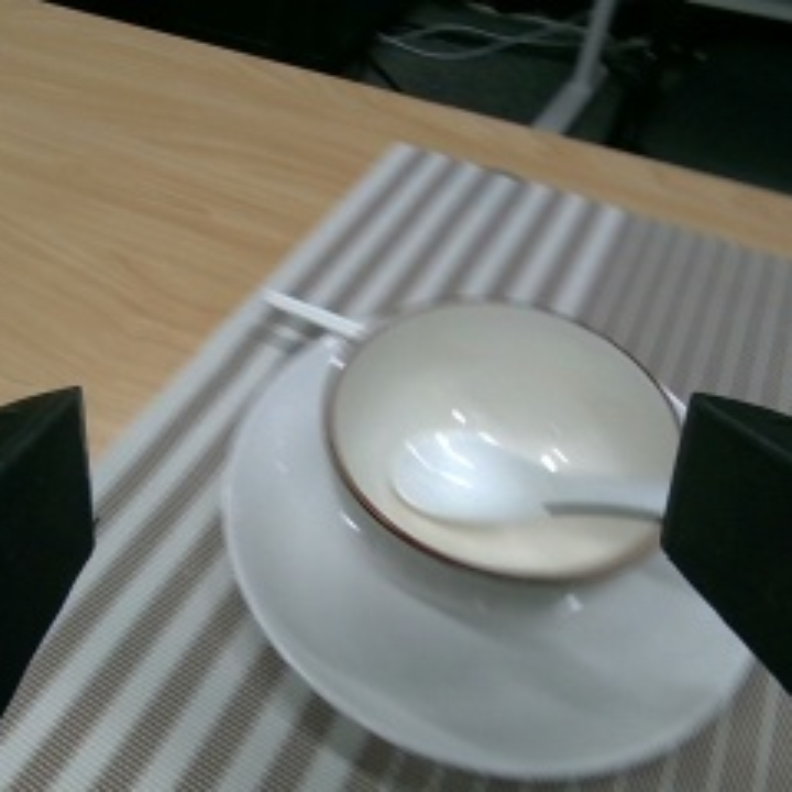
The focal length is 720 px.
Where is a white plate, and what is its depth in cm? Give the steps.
Pixel: (526, 681)
Opposite edges: (231, 457), (674, 745)
Span in pixels = √((674 - 231)² + (745 - 457)²) = 528 px
Actual span ≈ 17.9 cm
Depth = focal length × actual span / span in pixels = 720 × 17.9 / 528 = 24.4 cm
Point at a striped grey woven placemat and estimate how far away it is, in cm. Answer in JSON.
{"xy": [163, 704], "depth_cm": 24.2}
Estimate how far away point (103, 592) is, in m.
0.268
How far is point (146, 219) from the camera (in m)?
0.422
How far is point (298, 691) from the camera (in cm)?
24.4
